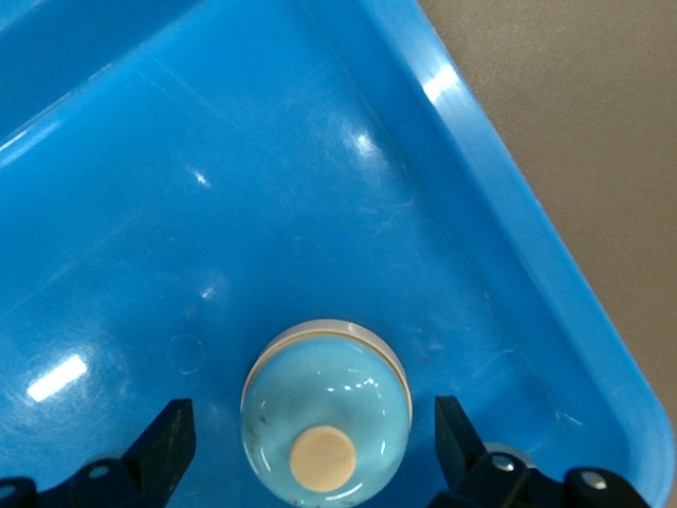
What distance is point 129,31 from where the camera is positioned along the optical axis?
5.80 inches

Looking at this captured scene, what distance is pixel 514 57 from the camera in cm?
15.4

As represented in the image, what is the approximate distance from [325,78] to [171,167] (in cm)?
6.8

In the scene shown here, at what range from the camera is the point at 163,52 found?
0.506ft

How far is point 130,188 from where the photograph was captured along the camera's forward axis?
0.159m

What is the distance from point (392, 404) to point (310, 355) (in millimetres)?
32

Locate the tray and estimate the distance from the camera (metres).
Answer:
(508, 243), 0.129 metres

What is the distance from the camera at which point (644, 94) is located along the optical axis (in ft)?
0.505

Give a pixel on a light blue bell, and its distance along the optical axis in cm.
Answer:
(326, 413), 12.7 cm

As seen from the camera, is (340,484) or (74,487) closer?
(74,487)

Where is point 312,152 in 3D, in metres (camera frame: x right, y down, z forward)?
(-0.011, -0.039, 0.156)

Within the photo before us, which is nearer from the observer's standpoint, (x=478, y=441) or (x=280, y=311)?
(x=478, y=441)

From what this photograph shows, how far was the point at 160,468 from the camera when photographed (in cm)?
12.1

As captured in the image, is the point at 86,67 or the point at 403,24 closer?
the point at 403,24

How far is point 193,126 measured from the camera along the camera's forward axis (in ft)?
0.513

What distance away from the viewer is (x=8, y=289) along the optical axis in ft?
0.536

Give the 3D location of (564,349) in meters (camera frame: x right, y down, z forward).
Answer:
(0.074, 0.031, 0.135)

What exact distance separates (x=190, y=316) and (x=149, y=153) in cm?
6.6
